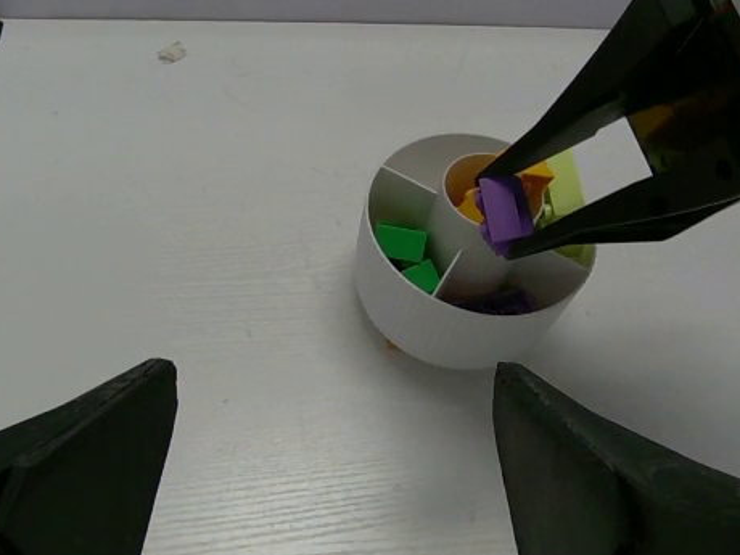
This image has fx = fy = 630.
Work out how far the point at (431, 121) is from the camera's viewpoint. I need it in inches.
~23 inches.

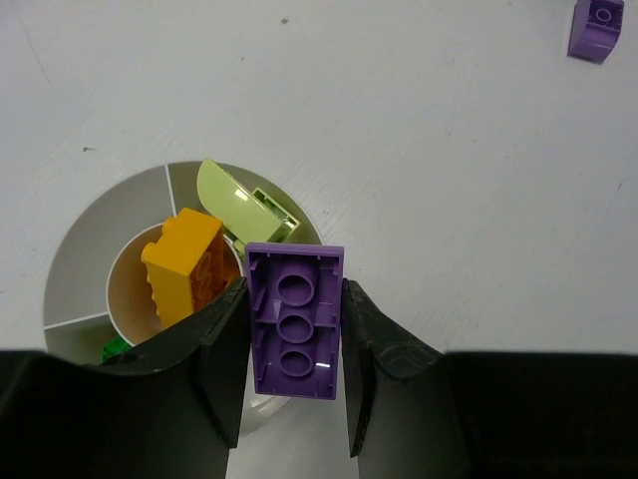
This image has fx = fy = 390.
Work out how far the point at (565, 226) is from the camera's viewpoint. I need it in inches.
~12 inches.

